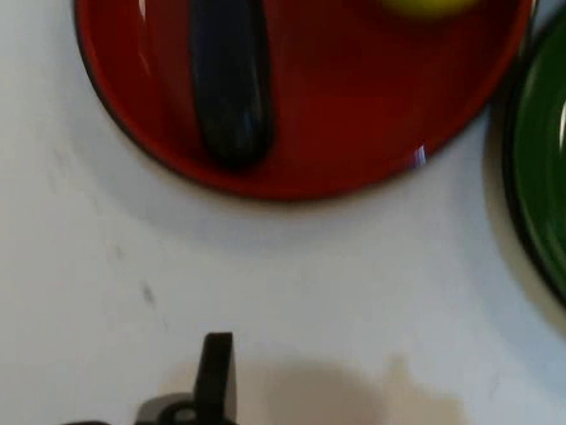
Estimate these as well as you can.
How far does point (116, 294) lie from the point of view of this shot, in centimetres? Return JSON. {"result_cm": 41.7}
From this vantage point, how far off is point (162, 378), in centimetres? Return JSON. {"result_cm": 40.4}
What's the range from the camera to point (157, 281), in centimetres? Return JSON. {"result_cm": 41.5}
